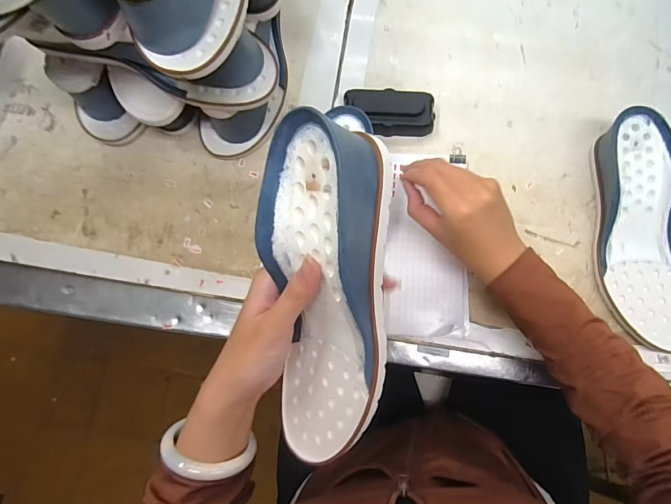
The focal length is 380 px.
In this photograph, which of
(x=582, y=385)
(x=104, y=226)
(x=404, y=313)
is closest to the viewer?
(x=582, y=385)

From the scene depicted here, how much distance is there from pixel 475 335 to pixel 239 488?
0.875 ft

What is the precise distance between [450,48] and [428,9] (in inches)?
2.47

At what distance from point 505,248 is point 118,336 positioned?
50.84 inches

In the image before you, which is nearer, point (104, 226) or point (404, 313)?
point (404, 313)

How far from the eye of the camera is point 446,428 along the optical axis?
42.2 centimetres

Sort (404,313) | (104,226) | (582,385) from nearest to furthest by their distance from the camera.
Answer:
(582,385)
(404,313)
(104,226)

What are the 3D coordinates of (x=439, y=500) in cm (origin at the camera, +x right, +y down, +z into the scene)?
(6.9, 16.4, 24.4)

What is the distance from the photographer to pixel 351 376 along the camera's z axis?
10.94 inches

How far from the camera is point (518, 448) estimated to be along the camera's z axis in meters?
0.517

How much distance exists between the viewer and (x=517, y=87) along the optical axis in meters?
0.449

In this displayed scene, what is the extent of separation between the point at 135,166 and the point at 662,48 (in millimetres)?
673

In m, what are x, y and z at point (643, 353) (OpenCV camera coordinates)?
(0.342, 0.113, 0.384)

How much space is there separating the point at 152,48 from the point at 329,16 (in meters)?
0.263

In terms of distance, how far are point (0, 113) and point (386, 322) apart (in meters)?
0.536

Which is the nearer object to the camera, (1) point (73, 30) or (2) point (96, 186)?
(1) point (73, 30)

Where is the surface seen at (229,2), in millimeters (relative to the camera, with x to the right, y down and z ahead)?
(-87, -212, 336)

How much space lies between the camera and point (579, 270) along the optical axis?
405mm

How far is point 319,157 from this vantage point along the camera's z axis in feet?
0.746

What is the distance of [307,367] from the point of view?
12.45 inches

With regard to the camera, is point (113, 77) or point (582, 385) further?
point (113, 77)

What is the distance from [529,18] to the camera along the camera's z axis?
0.466 m

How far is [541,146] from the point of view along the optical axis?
0.434 metres
